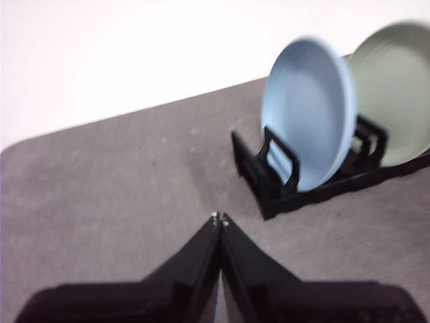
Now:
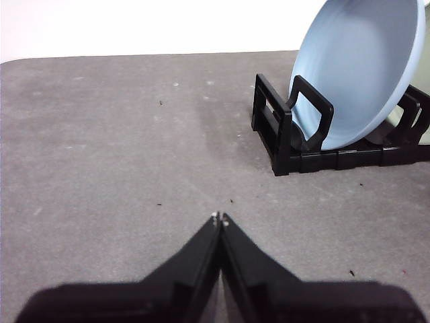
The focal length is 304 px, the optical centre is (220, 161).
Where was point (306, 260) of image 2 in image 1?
hidden
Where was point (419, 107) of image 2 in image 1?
[374, 136]
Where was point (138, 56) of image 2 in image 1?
[124, 116]
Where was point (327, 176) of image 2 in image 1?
[309, 212]
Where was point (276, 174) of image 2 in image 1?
[265, 219]
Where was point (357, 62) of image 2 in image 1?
[313, 109]
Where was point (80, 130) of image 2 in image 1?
[89, 209]
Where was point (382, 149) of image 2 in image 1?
[351, 177]
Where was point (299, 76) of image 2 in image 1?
[267, 126]
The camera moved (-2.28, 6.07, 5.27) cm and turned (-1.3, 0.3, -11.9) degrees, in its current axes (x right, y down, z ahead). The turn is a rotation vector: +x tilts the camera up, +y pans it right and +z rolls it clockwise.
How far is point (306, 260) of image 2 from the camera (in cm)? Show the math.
Same point in image 1: hidden, so can't triangulate
Estimated depth ≈ 25.0 cm
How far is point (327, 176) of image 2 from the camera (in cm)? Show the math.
Same point in image 1: (309, 212)
Lens distortion: small
Without the rotation = (309, 212) rotated by (1.3, -0.3, 11.9) degrees = (295, 222)
Parallax in y = 222 − 176 = 46 px
Pixels from centre = 222 − 161 = 61 px
Depth = (focal length × move down − pixels from centre × move ahead) ÷ parallax = (304 × 6.07 − 61 × 5.27) ÷ 46 = (1845.28 − 321.47) ÷ 46 = 1523.81 ÷ 46 = 33.1 cm
